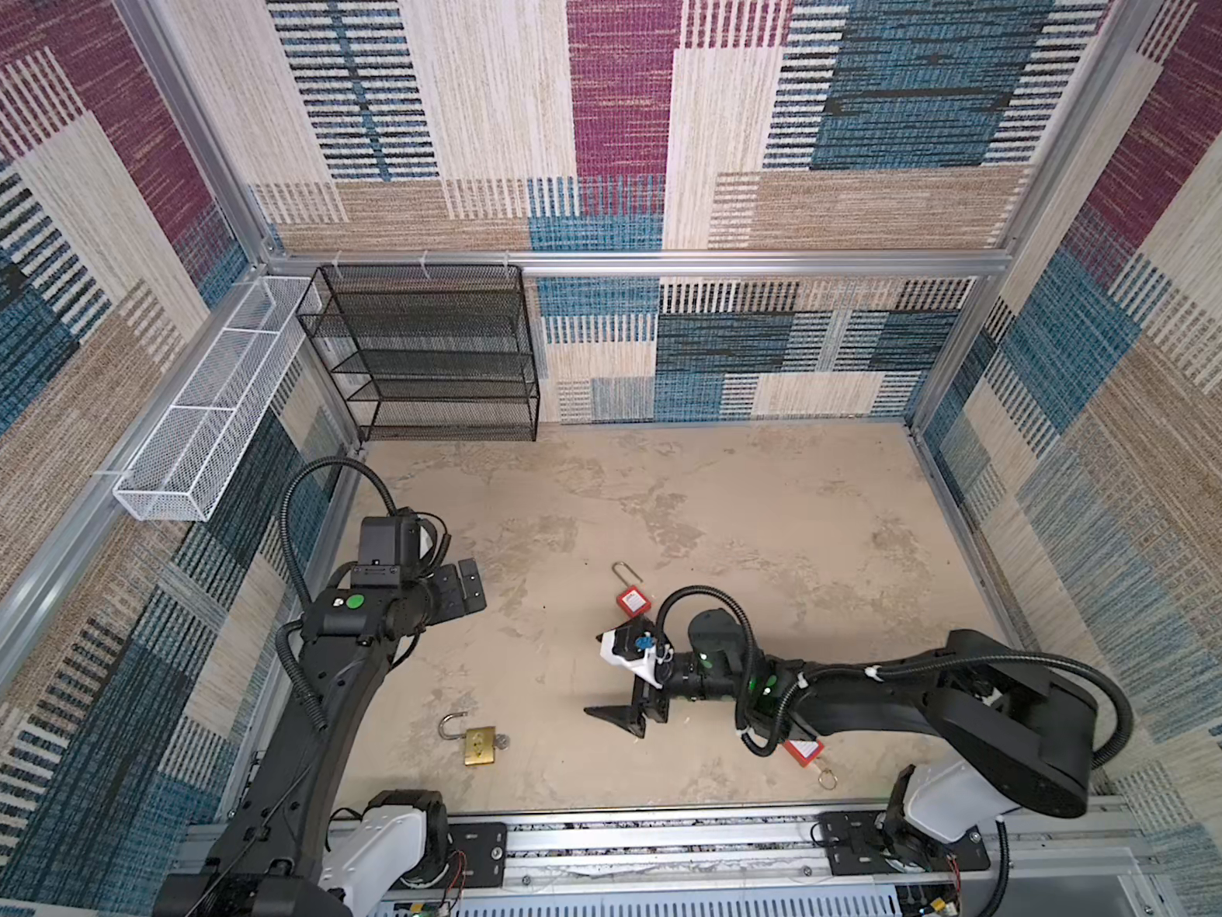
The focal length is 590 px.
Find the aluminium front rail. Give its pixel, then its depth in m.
(574, 864), 0.735 m
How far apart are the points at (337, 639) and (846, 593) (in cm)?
79.5
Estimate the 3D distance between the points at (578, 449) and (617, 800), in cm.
65.2
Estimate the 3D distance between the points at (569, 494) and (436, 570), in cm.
44.0
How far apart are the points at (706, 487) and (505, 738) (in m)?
0.576
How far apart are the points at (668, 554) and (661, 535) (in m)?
0.041
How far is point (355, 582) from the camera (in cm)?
58.9
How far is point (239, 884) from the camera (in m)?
0.391
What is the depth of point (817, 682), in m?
0.609
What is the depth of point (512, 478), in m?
1.157
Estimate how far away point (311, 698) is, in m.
0.468
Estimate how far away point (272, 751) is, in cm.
44.1
